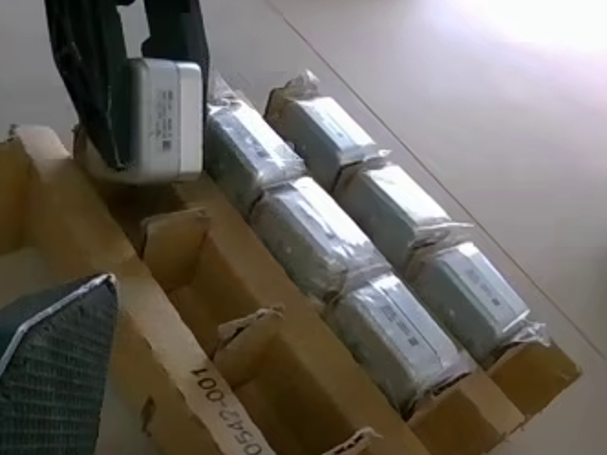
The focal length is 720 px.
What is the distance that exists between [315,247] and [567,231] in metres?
0.210

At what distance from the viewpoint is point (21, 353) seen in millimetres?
72

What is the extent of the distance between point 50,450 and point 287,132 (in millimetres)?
256

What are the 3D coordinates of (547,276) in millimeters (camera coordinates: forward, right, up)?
(380, 128, -26)

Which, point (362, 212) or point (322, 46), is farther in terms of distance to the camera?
point (322, 46)

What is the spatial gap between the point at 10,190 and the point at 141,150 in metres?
0.060

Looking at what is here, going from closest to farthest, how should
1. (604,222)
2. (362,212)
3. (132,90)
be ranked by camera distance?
(132,90) < (362,212) < (604,222)

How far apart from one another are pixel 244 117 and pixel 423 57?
0.243 metres

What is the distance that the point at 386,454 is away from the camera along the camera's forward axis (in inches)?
8.86

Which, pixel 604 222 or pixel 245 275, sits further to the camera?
pixel 604 222

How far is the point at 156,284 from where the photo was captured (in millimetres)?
239

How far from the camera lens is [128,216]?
25.7cm

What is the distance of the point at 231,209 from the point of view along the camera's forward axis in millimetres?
278

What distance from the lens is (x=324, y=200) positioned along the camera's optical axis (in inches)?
10.96

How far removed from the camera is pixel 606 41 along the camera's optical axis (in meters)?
0.620

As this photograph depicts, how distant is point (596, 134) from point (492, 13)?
146 millimetres

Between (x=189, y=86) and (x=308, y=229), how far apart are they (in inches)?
2.64

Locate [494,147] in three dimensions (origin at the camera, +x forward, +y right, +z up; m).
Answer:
(0.448, 0.118, 0.050)

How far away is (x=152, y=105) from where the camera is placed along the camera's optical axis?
22.8 cm

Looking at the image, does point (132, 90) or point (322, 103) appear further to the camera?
point (322, 103)

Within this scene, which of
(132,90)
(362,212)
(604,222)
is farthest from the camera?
(604,222)

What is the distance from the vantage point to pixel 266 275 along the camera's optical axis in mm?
262

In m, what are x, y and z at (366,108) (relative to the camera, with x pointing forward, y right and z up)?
(0.433, 0.038, 0.071)
